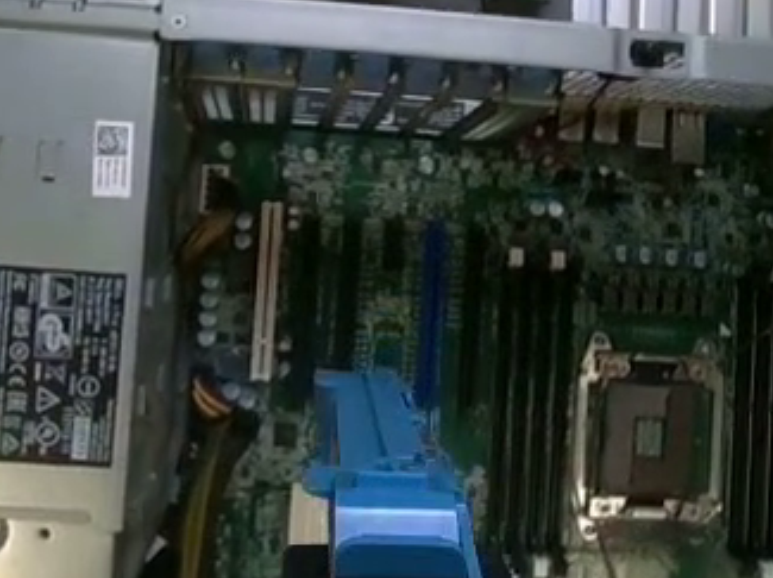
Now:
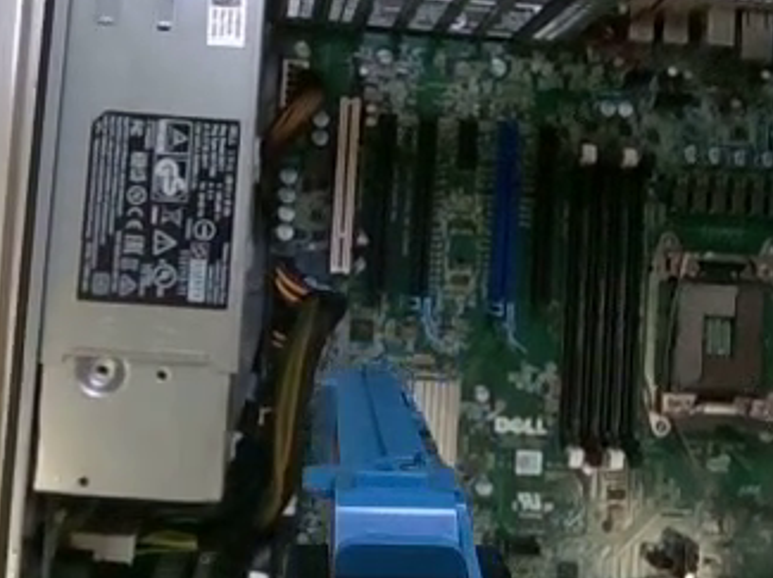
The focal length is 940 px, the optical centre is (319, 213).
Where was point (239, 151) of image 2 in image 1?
[124, 304]
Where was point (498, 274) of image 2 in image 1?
[424, 377]
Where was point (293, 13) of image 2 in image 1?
[214, 115]
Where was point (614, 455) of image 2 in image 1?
[539, 563]
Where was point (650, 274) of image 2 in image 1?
[580, 376]
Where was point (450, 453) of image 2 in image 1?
hidden
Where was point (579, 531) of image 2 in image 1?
out of view
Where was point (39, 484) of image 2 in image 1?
out of view
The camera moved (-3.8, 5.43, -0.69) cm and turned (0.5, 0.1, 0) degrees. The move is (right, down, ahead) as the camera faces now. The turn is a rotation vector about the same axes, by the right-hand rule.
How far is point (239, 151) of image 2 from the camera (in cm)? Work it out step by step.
Match in image 1: (124, 304)
Lens distortion: small
Without the rotation = (124, 304) rotated by (-0.5, -0.1, 0) degrees = (122, 312)
Disparity in y = 312 - 151 = 161 px
Pixels from centre = 312 - 213 = 99 px
Depth = (focal length * move down - pixels from centre * move ahead) / disparity = (940 * 5.43 - 99 * (-0.69)) / 161 = (5104.2 - (-68.31)) / 161 = 5172.51 / 161 = 32.1 cm
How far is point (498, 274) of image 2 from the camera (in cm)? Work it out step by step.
Match in image 1: (424, 377)
Lens distortion: small
Without the rotation = (424, 377) rotated by (-0.5, -0.1, 0) degrees = (423, 385)
Disparity in y = 385 - 274 = 111 px
Pixels from centre = 385 - 213 = 172 px
Depth = (focal length * move down - pixels from centre * move ahead) / disparity = (940 * 5.43 - 172 * (-0.69)) / 111 = (5104.2 - (-118.68)) / 111 = 5222.88 / 111 = 47.1 cm
